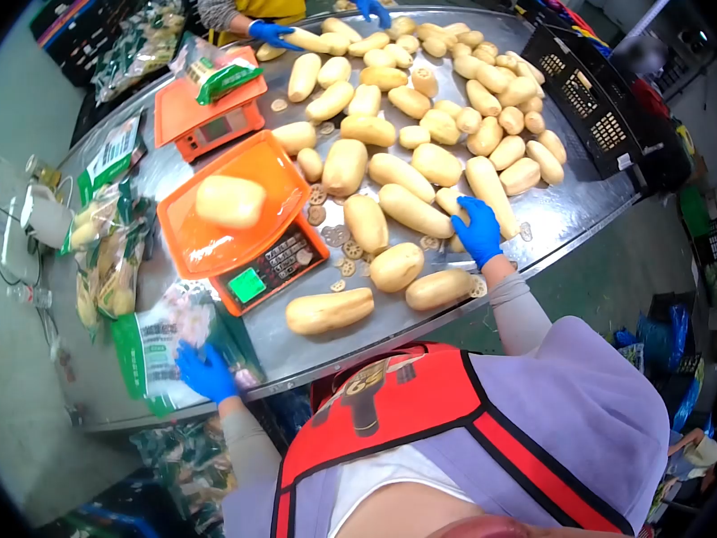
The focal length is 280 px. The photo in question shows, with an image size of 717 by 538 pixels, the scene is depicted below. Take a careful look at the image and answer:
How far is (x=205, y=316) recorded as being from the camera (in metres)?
0.499

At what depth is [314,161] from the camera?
21.79 inches

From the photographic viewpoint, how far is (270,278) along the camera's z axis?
0.512m

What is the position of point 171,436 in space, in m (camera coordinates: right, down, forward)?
(-0.478, 0.431, 0.487)

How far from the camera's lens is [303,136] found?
54.0 cm

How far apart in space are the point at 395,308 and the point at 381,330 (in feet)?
0.179

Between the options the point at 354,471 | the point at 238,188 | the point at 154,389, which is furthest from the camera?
the point at 154,389

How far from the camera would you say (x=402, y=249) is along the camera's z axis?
52.8cm

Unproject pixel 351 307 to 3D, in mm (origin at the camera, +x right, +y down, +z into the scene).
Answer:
(-13, 70, 497)

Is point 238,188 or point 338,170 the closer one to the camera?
point 238,188

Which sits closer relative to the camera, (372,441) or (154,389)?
(372,441)

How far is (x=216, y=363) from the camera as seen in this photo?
48.4 cm

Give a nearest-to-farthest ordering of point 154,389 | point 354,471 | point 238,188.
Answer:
point 354,471 < point 238,188 < point 154,389

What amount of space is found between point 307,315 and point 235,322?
16.2cm

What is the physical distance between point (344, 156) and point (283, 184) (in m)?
0.145

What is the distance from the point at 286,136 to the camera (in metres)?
0.536

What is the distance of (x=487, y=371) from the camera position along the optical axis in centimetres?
22.9

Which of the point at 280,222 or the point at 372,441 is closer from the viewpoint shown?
the point at 372,441

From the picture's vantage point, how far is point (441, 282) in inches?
20.03

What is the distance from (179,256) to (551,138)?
3.048 ft

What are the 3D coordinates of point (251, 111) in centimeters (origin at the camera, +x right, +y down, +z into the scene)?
(-25.4, -37.1, 53.9)

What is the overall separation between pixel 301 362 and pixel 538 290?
4.598 ft

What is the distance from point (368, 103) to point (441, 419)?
64.1 cm
